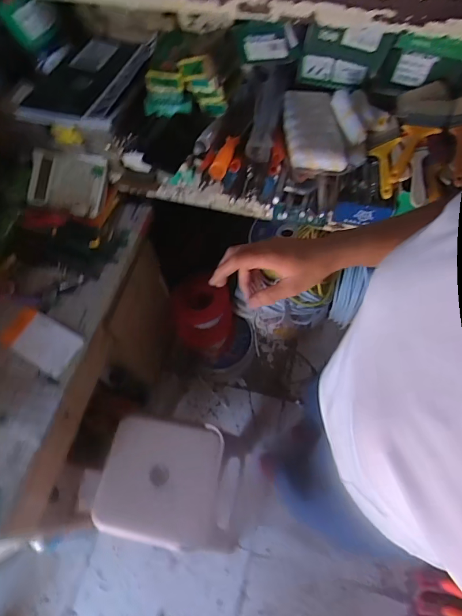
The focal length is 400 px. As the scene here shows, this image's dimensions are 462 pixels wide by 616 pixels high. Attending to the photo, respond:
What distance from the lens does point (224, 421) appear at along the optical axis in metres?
1.442

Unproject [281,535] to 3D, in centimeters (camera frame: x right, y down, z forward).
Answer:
(16.5, 74.7, 132.2)

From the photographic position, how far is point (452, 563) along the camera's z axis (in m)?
0.264

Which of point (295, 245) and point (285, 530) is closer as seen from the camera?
point (295, 245)

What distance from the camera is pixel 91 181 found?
0.925 metres

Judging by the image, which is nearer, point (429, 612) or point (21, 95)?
point (21, 95)

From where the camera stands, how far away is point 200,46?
82.0cm

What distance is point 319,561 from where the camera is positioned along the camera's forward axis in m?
1.288

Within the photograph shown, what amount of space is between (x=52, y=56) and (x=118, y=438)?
896 millimetres

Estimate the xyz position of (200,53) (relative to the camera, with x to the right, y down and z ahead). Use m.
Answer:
(-0.063, -0.518, 0.821)

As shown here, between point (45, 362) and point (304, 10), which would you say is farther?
point (45, 362)

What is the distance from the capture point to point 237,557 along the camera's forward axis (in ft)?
4.278

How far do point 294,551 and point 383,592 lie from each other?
28.4 centimetres

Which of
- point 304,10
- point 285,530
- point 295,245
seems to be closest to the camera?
point 295,245

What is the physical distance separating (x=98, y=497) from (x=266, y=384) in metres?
0.747

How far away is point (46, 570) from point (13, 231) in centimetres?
120.9

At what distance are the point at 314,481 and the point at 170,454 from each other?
2.033ft

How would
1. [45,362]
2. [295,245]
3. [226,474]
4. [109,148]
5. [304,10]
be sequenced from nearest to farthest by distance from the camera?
[295,245]
[304,10]
[45,362]
[109,148]
[226,474]

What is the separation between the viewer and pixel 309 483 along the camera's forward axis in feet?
4.465

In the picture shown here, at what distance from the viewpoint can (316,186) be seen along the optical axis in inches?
30.63

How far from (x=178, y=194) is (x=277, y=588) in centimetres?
121.5

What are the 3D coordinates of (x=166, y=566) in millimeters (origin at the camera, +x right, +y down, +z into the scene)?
(-209, 841, 1311)

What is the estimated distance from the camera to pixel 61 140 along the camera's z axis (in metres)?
0.943
